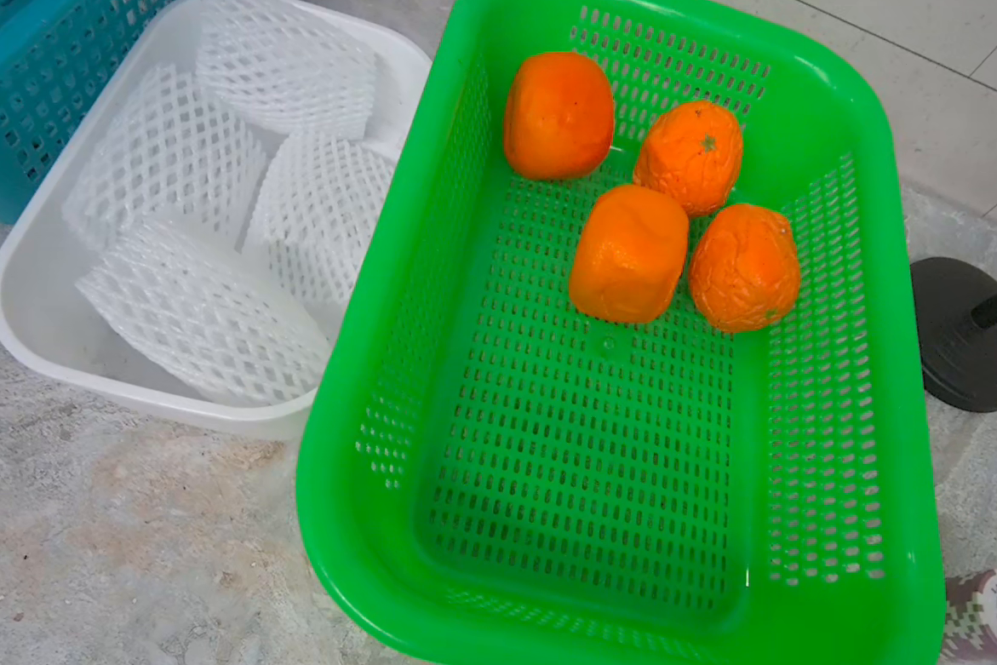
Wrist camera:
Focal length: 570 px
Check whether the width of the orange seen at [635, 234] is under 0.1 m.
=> Yep.
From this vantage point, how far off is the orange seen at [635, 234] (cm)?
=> 32.7 cm.
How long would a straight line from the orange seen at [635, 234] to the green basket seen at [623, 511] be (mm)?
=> 147 mm.
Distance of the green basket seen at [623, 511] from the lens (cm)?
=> 32.8 cm.
